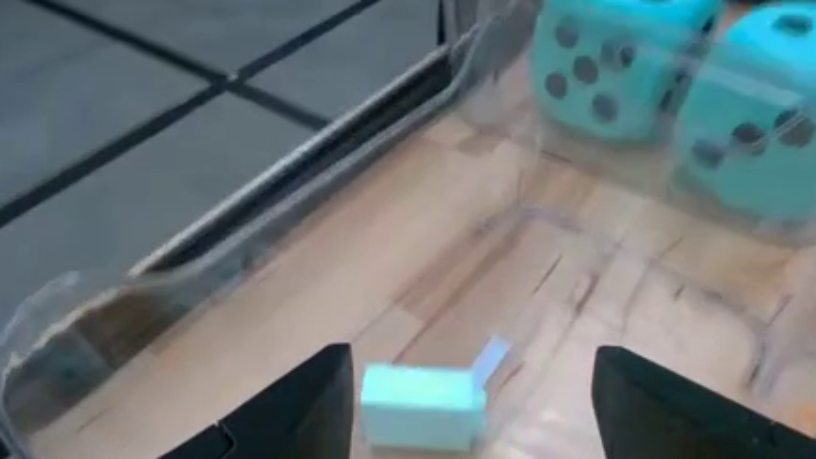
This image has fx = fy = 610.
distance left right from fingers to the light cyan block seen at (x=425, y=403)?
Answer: left by 1.0 cm
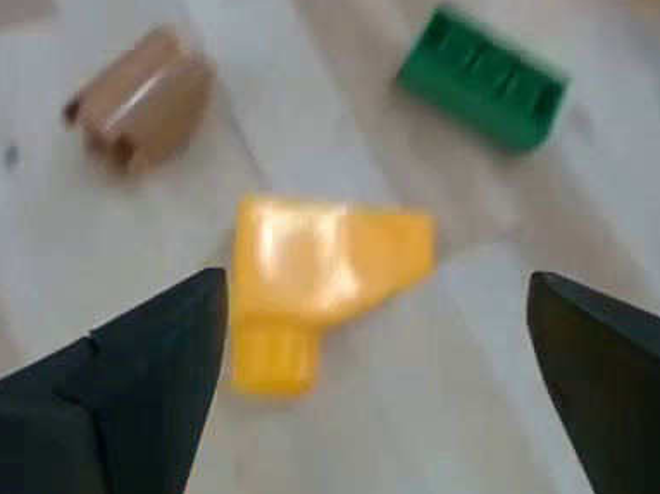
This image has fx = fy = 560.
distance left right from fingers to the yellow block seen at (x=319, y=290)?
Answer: left by 1.3 cm
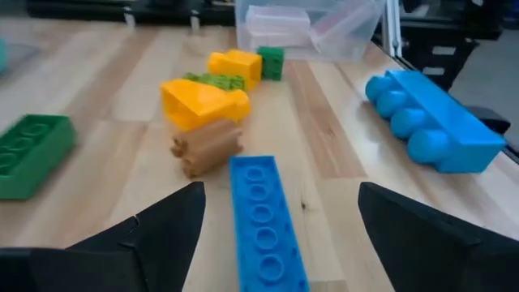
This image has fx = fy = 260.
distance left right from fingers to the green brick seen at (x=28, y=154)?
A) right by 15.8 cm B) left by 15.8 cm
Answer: B
